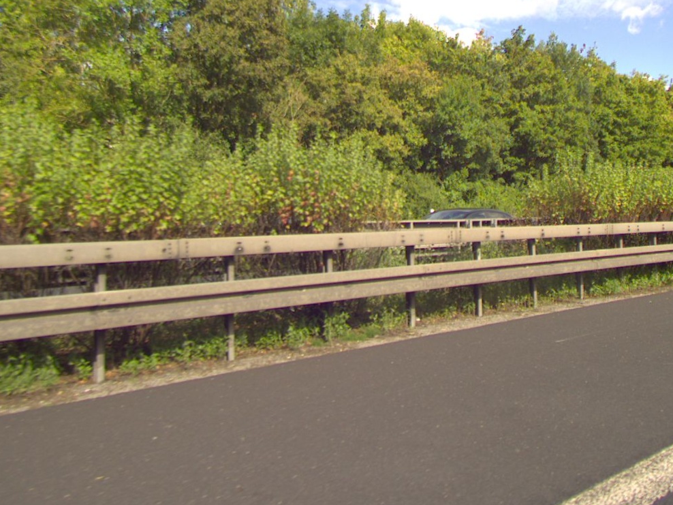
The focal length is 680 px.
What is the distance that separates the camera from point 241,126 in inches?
1132

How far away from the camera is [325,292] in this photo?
24.1 feet

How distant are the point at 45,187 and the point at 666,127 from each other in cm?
5130

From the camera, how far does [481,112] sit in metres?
35.2

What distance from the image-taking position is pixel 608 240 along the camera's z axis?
41.4ft

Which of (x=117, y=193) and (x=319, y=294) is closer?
(x=117, y=193)

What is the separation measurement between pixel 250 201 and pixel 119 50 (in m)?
19.2

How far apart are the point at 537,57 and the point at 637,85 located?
11772mm

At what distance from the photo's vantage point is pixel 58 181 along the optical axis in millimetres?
6129

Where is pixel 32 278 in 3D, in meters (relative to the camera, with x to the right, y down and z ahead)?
(-2.84, 0.23, 6.50)

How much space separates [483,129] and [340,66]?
9.04 metres

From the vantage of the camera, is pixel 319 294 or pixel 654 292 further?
pixel 654 292

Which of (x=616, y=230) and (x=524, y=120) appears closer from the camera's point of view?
(x=616, y=230)

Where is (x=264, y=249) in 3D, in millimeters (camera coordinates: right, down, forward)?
(-743, -41, 7112)

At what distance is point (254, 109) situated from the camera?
28.7 metres

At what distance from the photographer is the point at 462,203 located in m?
36.1

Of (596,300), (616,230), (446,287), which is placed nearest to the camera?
(446,287)

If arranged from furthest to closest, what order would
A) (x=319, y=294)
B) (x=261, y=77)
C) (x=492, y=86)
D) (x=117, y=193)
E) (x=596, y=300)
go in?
1. (x=492, y=86)
2. (x=261, y=77)
3. (x=596, y=300)
4. (x=319, y=294)
5. (x=117, y=193)

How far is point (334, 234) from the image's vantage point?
772 cm

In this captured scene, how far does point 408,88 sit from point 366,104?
181 inches

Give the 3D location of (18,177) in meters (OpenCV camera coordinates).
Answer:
(-2.66, -0.61, 5.75)

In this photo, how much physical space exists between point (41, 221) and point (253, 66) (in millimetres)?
21442

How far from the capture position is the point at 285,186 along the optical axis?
7.65m
